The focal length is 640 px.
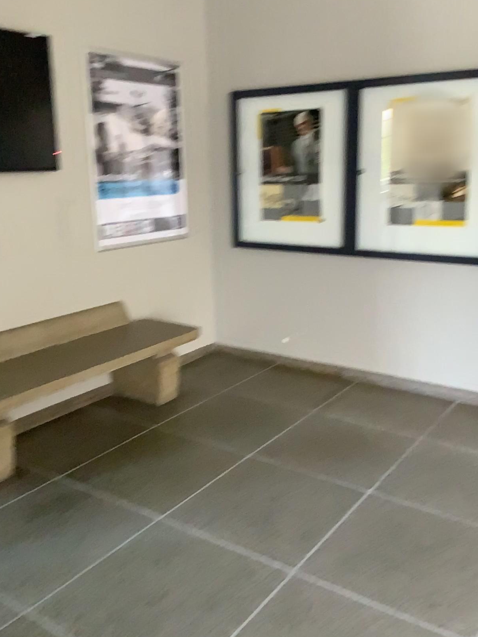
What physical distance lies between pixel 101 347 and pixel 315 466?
1420mm

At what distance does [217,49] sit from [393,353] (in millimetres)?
2527

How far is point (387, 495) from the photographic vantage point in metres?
2.90

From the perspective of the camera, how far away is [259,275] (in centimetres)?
481

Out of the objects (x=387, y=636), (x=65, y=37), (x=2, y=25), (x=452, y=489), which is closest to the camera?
(x=387, y=636)

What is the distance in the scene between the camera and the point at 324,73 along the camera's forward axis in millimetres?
4132

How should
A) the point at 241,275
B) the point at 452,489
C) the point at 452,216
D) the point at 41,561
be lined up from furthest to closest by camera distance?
the point at 241,275 > the point at 452,216 > the point at 452,489 > the point at 41,561

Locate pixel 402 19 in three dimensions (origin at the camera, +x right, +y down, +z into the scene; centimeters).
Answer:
(99, -181, 376)

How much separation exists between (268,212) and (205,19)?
4.87 feet

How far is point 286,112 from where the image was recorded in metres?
4.35

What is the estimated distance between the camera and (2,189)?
3426 mm

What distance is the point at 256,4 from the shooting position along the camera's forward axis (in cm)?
433

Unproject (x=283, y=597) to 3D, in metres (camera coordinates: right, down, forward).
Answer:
(0.16, 0.98, 2.28)

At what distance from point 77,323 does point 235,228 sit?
150 cm

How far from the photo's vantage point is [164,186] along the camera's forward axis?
4444mm

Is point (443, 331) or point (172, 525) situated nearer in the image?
point (172, 525)

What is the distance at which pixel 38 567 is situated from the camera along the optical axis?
98.0 inches

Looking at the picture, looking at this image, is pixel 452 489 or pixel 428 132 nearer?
pixel 452 489

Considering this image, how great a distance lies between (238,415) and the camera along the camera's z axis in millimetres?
3842

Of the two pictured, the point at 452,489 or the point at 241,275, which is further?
the point at 241,275

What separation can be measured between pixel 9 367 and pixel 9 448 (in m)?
0.40

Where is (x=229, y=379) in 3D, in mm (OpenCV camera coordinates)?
(-65, 426, 4452)

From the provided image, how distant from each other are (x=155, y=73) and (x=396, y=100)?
5.23ft
